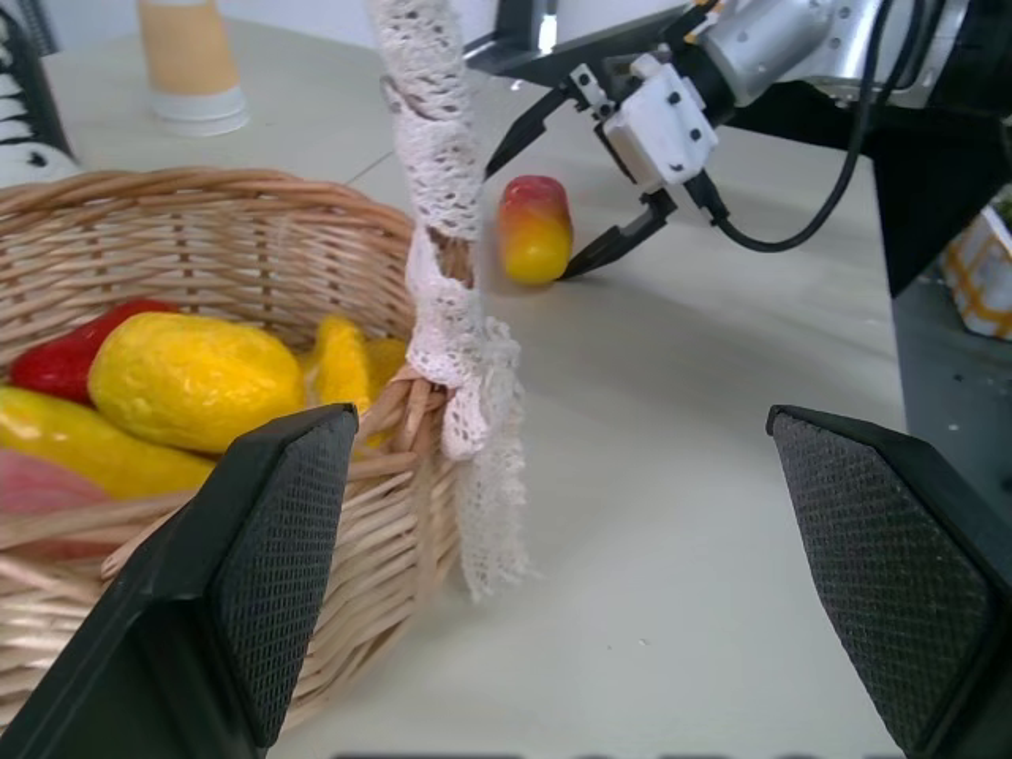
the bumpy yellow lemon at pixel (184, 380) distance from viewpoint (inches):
8.0
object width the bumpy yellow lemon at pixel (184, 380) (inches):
1.8
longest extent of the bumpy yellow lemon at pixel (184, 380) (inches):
2.8
